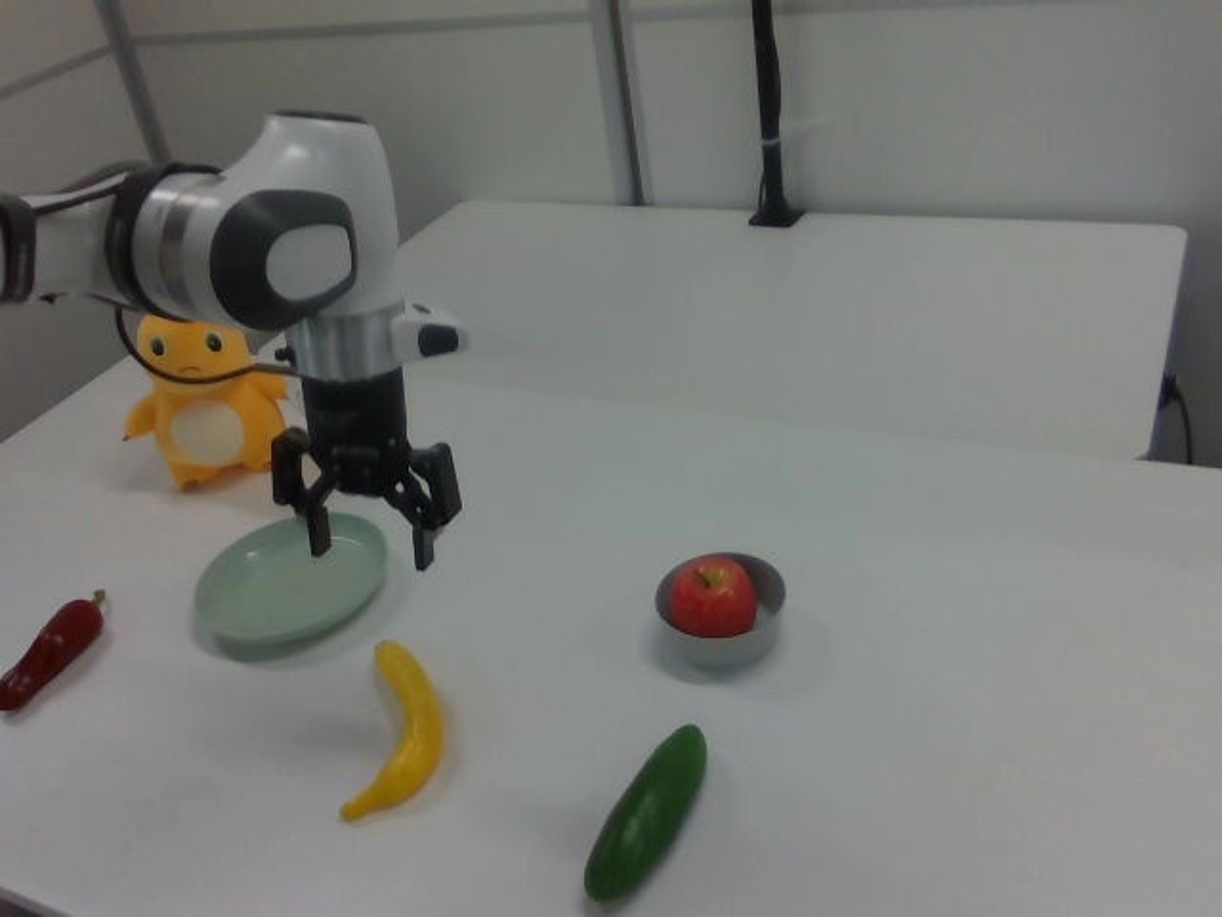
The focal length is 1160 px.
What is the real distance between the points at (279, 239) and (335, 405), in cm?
16.0
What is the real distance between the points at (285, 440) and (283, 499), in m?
0.05
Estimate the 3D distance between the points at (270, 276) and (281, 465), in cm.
23.3
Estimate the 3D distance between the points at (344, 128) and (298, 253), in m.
0.10
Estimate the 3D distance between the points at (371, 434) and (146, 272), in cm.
19.6
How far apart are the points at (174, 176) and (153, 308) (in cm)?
8.8
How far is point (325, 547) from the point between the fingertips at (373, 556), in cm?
4.3
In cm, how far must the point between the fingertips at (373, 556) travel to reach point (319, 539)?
4.6
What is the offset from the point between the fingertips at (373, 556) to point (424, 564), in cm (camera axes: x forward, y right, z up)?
-2.1, 4.5, -0.4
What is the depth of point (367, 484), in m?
0.90
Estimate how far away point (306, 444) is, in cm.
90.7
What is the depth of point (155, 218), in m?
0.73
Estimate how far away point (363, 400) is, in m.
0.85
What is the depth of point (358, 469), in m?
0.88
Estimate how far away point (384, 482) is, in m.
0.88
